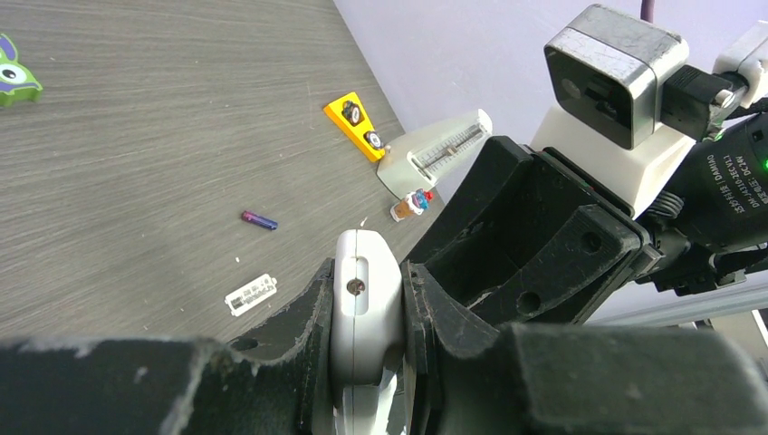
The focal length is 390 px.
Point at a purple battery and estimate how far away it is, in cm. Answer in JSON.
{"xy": [249, 217], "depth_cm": 45.4}
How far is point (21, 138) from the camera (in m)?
0.322
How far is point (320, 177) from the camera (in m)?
0.584
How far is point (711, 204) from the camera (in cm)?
18.0
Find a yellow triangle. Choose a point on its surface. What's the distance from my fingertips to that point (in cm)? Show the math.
Where the fingertips would meet: pixel (375, 267), depth: about 14.9 cm
Yellow triangle: pixel (356, 131), depth: about 68.0 cm
Forward = object depth - fingertip depth = 68.0 - 14.9 = 53.1 cm
Right of the fingertips: about -4.5 cm
Down from the fingertips: about -16.9 cm
Total distance = sqrt(forward^2 + right^2 + down^2) = sqrt(53.1^2 + (-4.5)^2 + (-16.9)^2) = 55.9 cm
